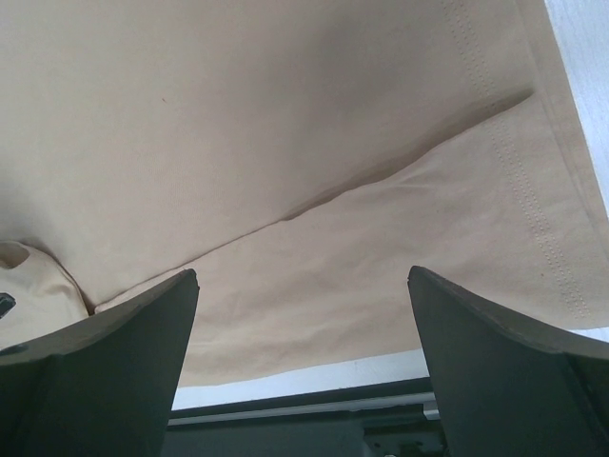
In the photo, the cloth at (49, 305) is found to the left of the gripper.
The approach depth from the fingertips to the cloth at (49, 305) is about 0.096 m.
